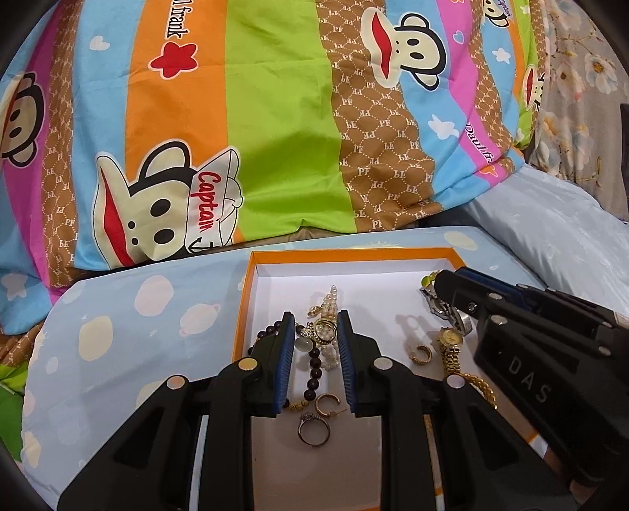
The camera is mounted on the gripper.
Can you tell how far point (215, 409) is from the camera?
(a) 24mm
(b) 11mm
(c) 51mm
c
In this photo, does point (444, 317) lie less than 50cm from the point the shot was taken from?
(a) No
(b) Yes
b
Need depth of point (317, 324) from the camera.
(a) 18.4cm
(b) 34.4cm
a
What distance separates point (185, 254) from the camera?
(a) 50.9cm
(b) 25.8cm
b
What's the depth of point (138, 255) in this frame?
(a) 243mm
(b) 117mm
a
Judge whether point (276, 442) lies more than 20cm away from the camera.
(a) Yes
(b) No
b
